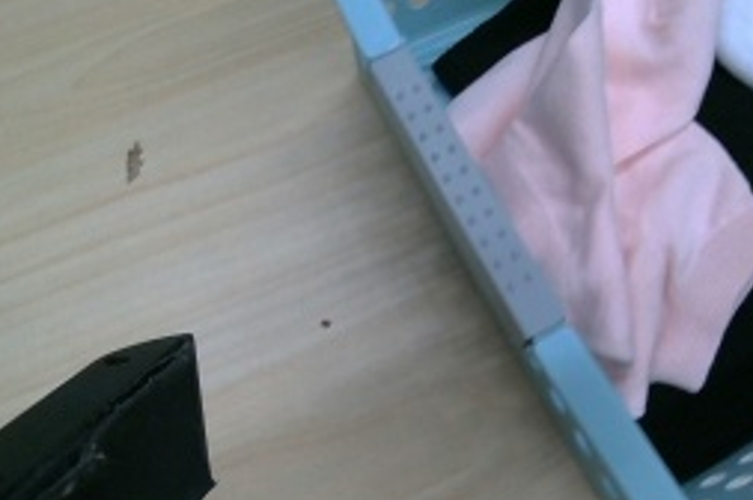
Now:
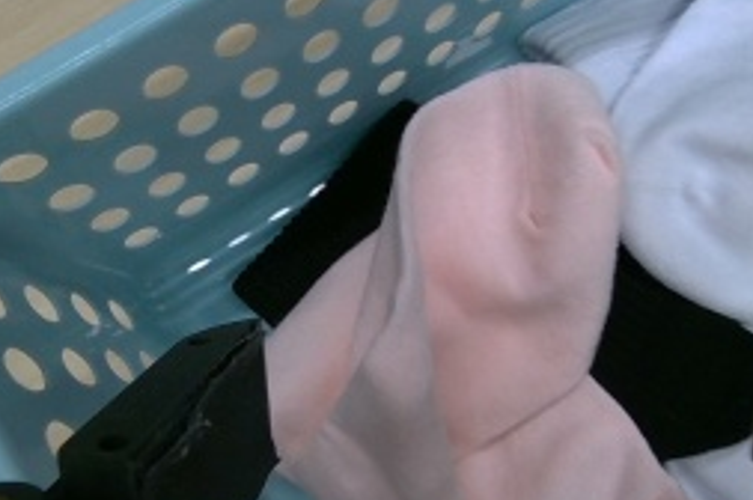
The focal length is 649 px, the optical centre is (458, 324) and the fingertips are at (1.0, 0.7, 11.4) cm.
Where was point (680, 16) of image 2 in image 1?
out of view
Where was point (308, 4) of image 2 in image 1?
out of view
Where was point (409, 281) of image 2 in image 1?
[579, 32]
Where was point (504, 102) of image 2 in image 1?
out of view
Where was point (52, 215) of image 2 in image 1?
out of view
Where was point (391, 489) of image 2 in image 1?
[556, 174]
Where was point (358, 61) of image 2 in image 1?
out of view
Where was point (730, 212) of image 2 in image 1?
out of view
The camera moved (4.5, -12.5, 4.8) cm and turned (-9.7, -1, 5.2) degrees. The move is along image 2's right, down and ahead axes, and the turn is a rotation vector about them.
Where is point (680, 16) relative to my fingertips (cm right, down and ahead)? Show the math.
Match in image 1: out of view, so can't triangulate
Depth ~ 17.9 cm
Right of the camera = (x - centre x) * depth / focal length = (680 - 458) * 17.9 / 649 = 6.1 cm
Down from the camera = (y - centre y) * depth / focal length = (16 - 324) * 17.9 / 649 = -8.5 cm
From the fingertips = (right, down, depth) - fingertips = (6.1, -8.5, 17.9) - (1.0, 0.7, 11.4) = (5.1, -9.2, 6.5) cm
Is that point where the fingertips would close? no
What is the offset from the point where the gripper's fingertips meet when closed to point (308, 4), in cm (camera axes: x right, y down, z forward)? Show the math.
Match in image 1: out of view, so can't triangulate
Depth ~ 12.3 cm
Right of the camera = (x - centre x) * depth / focal length = (308 - 458) * 12.3 / 649 = -2.8 cm
Down from the camera = (y - centre y) * depth / focal length = (4 - 324) * 12.3 / 649 = -6.1 cm
From the fingertips = (right, down, depth) - fingertips = (-2.8, -6.1, 12.3) - (1.0, 0.7, 11.4) = (-3.8, -6.8, 0.9) cm
Is that point where the fingertips would close? no
